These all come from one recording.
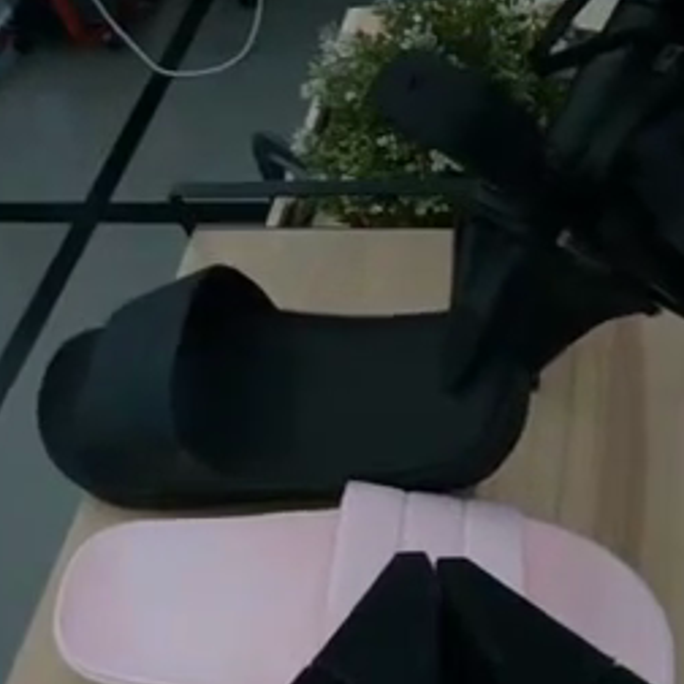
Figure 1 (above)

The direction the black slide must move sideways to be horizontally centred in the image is right.
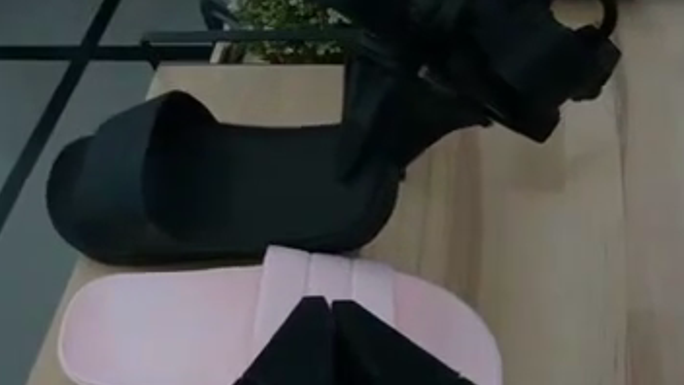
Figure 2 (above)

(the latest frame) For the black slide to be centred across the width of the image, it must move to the right.
